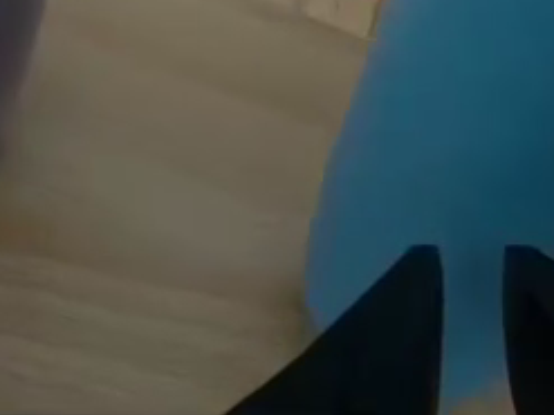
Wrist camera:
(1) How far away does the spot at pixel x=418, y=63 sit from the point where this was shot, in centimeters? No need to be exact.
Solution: 11 centimeters from the camera.
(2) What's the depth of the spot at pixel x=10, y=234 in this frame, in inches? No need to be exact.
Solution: Estimated at 6 inches.
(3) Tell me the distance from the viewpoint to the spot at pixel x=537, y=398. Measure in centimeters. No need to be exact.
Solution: Looks like 9 centimeters.
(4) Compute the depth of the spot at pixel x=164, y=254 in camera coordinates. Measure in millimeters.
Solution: Approximately 167 millimeters.
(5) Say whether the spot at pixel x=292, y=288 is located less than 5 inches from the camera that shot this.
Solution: No.
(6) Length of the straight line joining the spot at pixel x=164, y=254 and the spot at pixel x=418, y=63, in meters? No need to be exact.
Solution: Approximately 0.08 meters.
